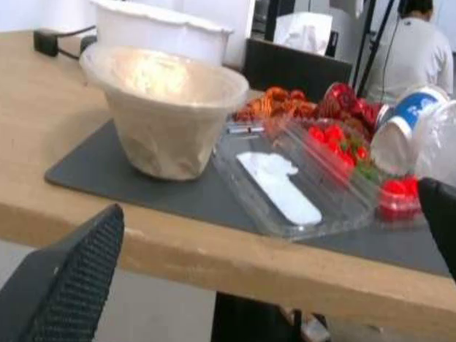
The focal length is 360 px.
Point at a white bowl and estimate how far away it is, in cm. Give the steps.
Location: (144, 26)
Edges: (96, 19), (227, 43)
Size in pixels = sqrt((227 - 96)^2 + (43 - 19)^2) = 133 px
Real size ≈ 18.5 cm
Depth = focal length * real size / size in pixels = 360 * 18.5 / 133 = 50.1 cm
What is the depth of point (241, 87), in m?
0.323
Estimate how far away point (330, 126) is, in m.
0.463
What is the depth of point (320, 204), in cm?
31.6
